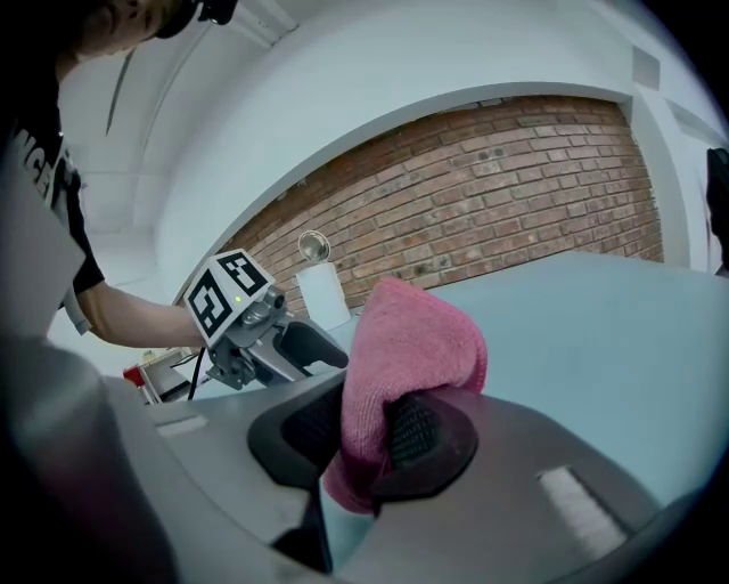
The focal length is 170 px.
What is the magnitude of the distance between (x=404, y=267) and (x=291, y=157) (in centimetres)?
66.7

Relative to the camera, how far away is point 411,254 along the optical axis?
25.41 inches

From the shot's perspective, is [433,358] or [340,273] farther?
[340,273]

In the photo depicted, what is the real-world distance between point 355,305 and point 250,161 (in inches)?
36.39

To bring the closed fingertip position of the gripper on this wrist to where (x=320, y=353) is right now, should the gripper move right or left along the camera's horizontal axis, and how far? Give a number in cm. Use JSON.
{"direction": "left", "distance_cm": 5.6}

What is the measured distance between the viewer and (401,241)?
649 mm

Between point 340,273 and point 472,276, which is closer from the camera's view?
point 472,276

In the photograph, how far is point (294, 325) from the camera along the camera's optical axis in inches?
8.29

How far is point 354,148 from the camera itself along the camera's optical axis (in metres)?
0.625

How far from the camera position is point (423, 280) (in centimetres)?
64.8

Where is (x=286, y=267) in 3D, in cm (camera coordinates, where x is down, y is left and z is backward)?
(-11.4, 43.5, -87.7)

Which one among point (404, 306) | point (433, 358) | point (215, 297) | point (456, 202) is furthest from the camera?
point (456, 202)

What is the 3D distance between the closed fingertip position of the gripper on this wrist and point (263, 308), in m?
0.125

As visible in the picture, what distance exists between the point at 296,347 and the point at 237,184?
1025 millimetres

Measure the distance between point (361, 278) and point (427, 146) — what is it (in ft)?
1.978

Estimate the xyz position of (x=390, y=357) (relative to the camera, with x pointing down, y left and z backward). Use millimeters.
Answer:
(35, -12, -84)

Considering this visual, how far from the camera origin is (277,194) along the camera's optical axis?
2.443 ft

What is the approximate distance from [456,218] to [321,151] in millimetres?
574

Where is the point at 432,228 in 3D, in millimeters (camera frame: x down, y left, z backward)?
(-223, -242, -599)

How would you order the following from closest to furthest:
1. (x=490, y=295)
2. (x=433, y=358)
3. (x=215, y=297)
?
(x=433, y=358) → (x=215, y=297) → (x=490, y=295)

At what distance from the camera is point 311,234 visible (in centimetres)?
59.4

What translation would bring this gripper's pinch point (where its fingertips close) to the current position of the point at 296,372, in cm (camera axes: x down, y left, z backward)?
(2.6, 6.0, -4.1)

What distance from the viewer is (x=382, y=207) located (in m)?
0.647

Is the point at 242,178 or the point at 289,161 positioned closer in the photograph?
the point at 289,161

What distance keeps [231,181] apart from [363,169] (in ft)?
2.537

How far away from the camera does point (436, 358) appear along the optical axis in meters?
0.080

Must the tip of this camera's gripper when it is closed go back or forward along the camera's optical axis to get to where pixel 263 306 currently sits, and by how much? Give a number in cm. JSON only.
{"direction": "forward", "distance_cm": 6.4}
